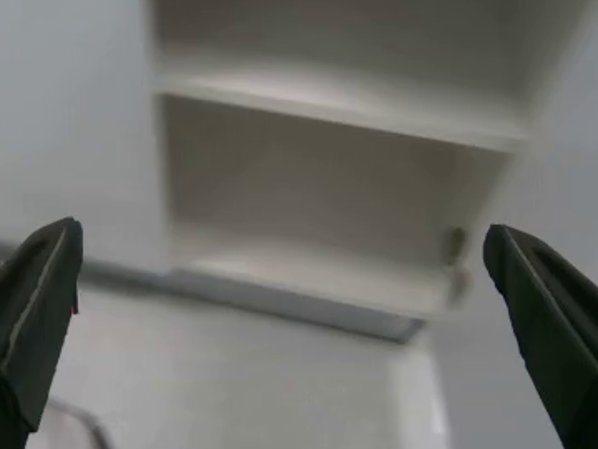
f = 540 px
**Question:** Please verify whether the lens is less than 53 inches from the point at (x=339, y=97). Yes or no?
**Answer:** yes

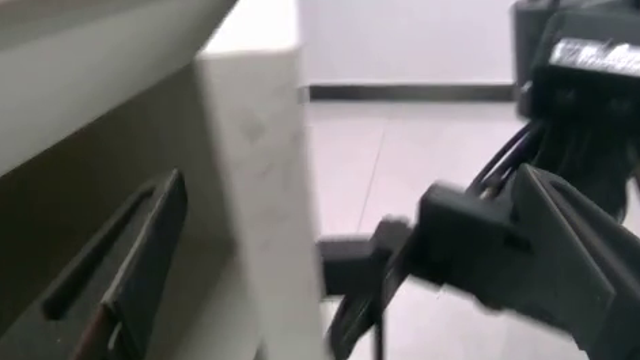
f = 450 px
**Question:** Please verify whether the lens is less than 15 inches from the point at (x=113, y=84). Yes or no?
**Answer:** yes

